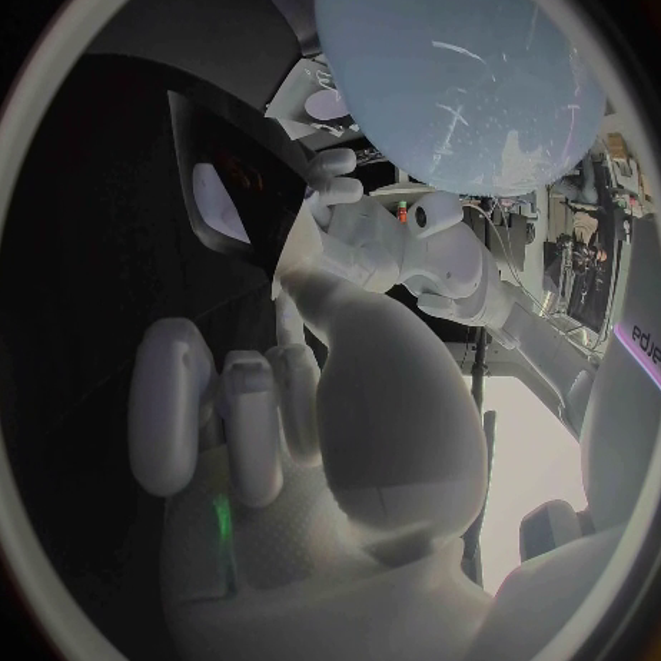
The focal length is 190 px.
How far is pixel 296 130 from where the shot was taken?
0.332m

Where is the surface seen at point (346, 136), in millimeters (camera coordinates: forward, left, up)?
(405, -45, 407)

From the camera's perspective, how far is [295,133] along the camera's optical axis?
0.340 m

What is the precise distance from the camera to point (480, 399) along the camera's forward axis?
0.522m

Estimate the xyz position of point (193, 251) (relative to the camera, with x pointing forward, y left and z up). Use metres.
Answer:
(0.458, 0.399, 0.188)

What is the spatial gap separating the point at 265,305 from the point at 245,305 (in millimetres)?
126

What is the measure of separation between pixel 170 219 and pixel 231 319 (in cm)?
35.2

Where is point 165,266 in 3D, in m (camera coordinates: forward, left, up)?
(0.375, 0.427, 0.134)

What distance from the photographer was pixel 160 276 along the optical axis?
365 millimetres

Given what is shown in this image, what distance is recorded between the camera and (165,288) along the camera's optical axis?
381 mm

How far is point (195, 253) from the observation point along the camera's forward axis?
465 mm

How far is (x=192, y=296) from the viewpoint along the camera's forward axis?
46.8 cm

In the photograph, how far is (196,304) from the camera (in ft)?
1.592

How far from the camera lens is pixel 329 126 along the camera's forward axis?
1.069ft
